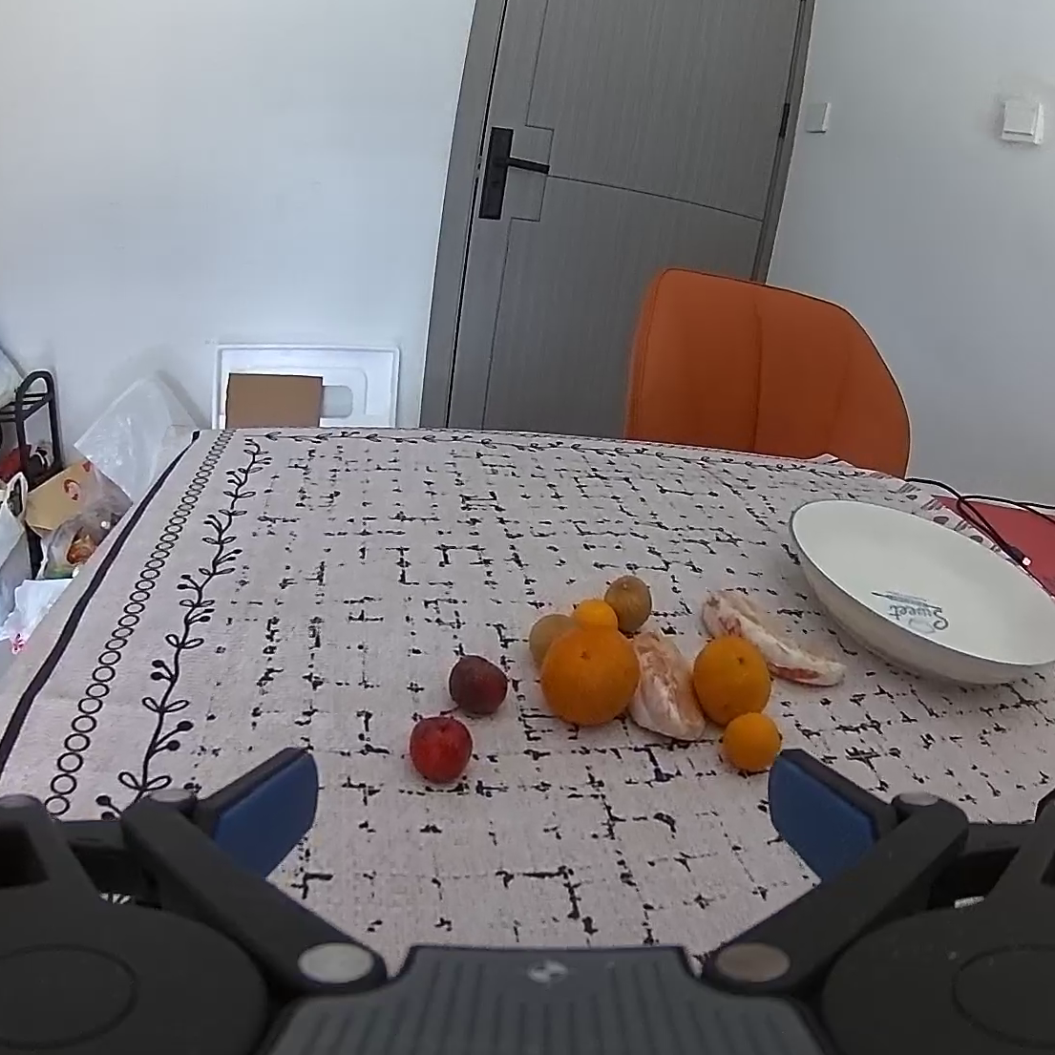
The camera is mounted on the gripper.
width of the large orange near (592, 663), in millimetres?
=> 40 millimetres
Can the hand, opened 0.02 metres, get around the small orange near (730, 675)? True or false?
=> false
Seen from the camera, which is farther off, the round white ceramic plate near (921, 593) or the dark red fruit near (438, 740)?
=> the round white ceramic plate
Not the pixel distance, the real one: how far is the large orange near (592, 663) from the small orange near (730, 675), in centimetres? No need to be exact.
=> 6 centimetres
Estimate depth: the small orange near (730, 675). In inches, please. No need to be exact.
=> 12 inches
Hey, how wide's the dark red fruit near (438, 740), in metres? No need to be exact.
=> 0.02 metres
